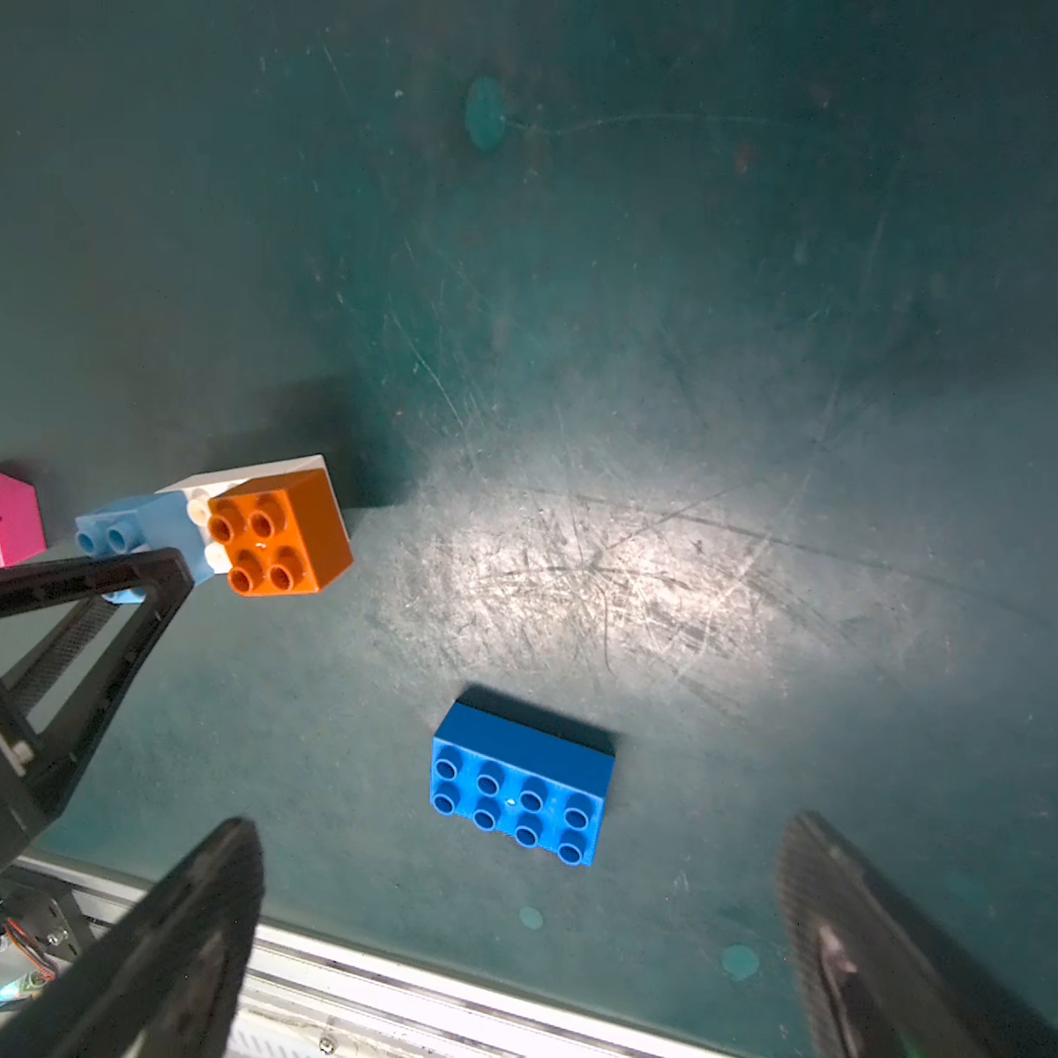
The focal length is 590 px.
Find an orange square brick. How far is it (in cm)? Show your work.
Location: (277, 523)
Endpoints: (253, 479), (291, 594)
Size in pixels = sqrt((291 - 253)**2 + (594 - 479)**2) = 121 px
Real size ~ 3.5 cm
Distance = focal length * real size / size in pixels = 590 * 3.5 / 121 = 17.1 cm
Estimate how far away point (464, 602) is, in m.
0.215
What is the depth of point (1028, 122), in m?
0.123
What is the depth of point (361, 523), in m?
0.218
